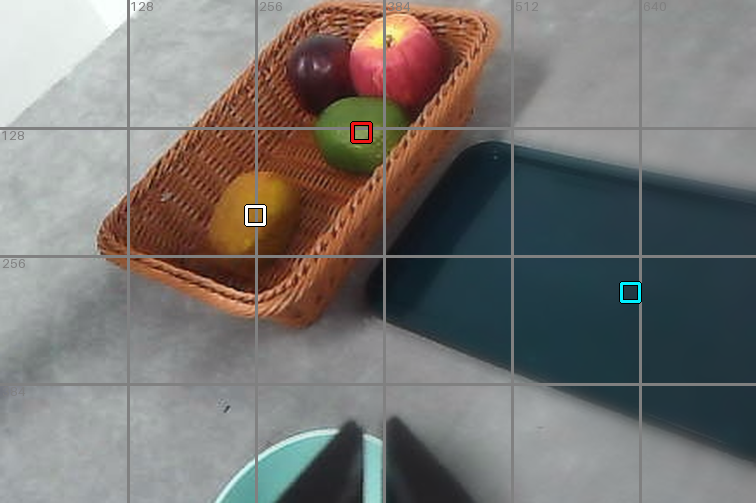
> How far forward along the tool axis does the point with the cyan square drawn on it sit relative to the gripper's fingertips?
310 millimetres forward.
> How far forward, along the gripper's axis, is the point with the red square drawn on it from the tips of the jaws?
About 430 millimetres along the axis.
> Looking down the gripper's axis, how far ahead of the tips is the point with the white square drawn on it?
Estimated 397 millimetres.
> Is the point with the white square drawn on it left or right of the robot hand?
Left, I think.
